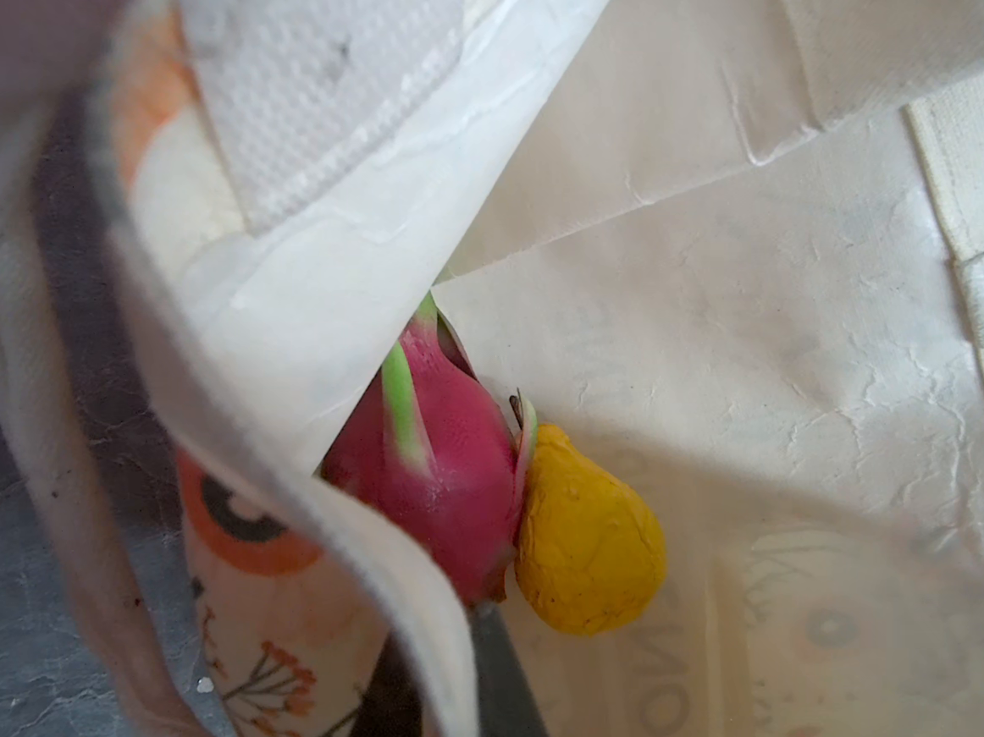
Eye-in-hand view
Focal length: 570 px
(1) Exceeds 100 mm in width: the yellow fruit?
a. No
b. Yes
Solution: a. No
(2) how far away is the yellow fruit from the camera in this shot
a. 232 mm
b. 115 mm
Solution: a. 232 mm
